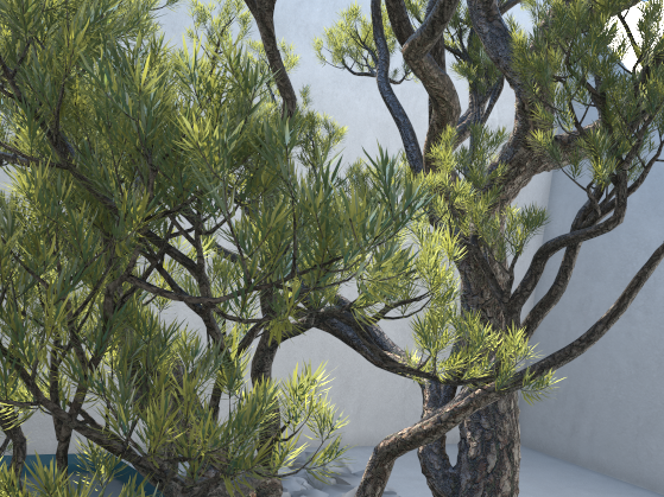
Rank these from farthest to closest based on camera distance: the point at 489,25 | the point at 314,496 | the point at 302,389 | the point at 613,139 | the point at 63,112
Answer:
1. the point at 314,496
2. the point at 489,25
3. the point at 613,139
4. the point at 302,389
5. the point at 63,112

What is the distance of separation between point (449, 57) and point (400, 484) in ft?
7.93

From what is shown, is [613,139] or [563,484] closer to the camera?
[613,139]

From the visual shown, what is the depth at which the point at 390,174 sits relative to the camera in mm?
675

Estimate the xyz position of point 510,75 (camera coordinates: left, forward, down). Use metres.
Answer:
(-0.37, 2.19, -0.36)

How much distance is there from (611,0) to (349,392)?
425cm

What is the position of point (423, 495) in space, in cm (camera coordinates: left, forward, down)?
(-44, 497, 117)

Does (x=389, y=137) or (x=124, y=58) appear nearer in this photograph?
(x=124, y=58)

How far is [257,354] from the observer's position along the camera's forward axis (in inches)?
59.4

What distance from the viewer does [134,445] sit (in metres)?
0.83

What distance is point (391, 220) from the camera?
691mm

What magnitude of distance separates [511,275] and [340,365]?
3.99 metres

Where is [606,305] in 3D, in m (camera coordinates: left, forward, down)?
(-1.61, 6.07, 0.33)

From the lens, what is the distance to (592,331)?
177 centimetres

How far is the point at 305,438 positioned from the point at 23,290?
491 centimetres

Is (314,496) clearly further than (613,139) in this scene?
Yes

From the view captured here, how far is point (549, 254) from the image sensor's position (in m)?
1.78

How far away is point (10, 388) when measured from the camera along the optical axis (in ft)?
2.65

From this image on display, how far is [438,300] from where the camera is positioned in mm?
1328

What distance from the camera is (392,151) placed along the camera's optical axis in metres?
5.79

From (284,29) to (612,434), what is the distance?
9.58 feet

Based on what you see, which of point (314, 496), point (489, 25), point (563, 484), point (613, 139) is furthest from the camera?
point (563, 484)

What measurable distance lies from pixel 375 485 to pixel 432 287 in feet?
2.96
